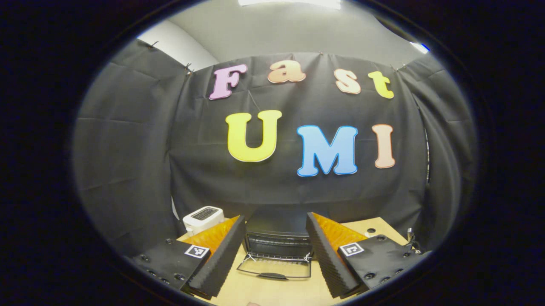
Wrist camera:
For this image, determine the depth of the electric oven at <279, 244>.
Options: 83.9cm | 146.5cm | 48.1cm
48.1cm
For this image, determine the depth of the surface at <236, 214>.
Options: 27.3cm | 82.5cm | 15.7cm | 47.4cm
82.5cm
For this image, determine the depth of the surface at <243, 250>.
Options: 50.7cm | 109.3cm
50.7cm
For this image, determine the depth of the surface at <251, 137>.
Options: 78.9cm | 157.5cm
78.9cm
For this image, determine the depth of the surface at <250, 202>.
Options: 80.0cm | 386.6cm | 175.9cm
80.0cm
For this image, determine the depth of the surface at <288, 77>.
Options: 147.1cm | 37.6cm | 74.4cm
74.4cm
